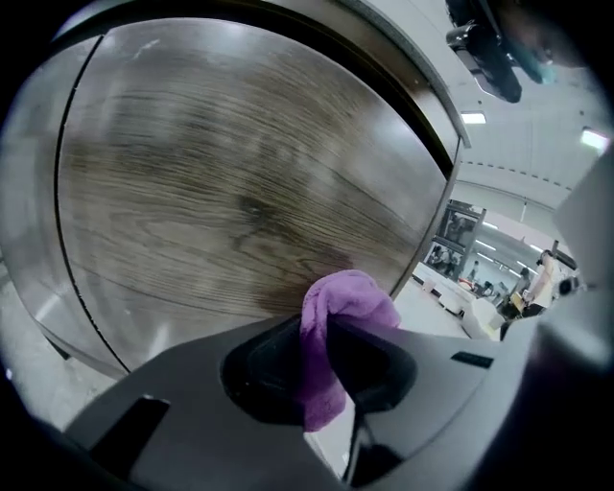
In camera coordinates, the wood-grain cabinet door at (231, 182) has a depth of 71 millimetres.
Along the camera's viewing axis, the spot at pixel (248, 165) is 71 millimetres out.
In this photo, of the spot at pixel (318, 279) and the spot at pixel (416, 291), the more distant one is the spot at pixel (416, 291).
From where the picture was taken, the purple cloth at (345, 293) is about 101 millimetres away.
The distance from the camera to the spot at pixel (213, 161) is 63 millimetres.
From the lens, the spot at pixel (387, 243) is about 130 millimetres away.
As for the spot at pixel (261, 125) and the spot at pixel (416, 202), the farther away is the spot at pixel (416, 202).
